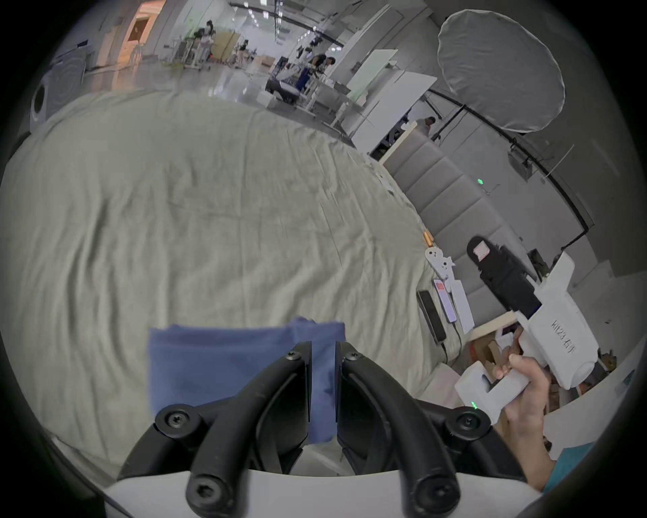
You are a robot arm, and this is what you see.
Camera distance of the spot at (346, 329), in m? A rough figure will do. 0.30 meters
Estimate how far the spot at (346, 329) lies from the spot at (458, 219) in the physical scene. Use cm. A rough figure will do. 79 centimeters
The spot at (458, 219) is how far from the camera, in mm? 739 millimeters
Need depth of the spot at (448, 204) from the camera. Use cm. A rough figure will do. 78 centimeters
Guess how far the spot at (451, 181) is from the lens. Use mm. 765 millimeters
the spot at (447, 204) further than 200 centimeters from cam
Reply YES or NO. NO
